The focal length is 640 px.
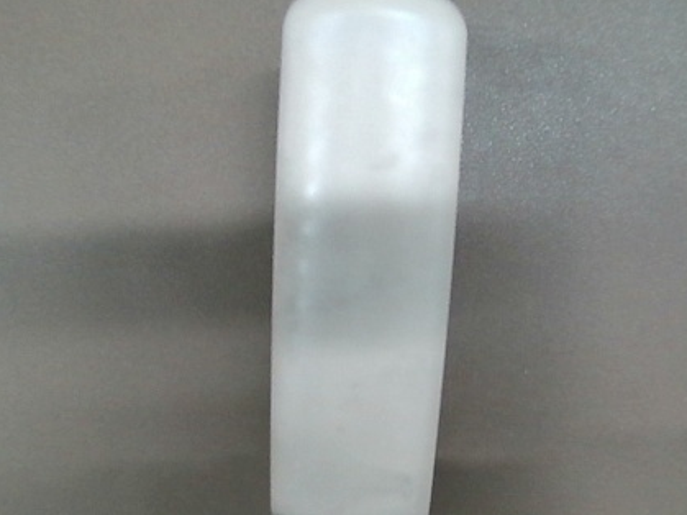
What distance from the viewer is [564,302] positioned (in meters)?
0.181

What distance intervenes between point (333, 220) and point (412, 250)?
0.017m

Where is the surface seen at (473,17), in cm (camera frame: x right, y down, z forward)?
(3.6, -6.6, 17.7)

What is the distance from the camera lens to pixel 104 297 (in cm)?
19.5

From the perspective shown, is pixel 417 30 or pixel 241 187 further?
pixel 241 187

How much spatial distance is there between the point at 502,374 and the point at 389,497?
0.220 ft

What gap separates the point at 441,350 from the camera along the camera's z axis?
0.454 ft

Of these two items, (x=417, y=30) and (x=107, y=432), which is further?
(x=107, y=432)

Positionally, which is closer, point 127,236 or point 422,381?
point 422,381

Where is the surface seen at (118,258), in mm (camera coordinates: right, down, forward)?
(-66, 1, 194)

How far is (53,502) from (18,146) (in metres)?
0.111

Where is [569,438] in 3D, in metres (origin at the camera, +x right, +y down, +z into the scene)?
(0.069, 0.055, 0.184)

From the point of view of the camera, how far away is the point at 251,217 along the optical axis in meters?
0.188

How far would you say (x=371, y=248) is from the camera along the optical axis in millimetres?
127

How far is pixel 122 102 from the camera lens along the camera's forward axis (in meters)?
0.189

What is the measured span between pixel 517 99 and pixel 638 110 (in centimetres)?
3.4

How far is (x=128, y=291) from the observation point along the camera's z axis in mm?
194

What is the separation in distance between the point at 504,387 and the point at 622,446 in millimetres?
41

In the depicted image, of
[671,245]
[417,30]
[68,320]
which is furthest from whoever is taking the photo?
[68,320]

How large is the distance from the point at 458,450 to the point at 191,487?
0.278 ft

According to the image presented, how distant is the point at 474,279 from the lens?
0.601 ft

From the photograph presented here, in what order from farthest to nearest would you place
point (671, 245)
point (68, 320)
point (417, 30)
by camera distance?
point (68, 320) → point (671, 245) → point (417, 30)

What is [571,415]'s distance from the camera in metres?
0.184
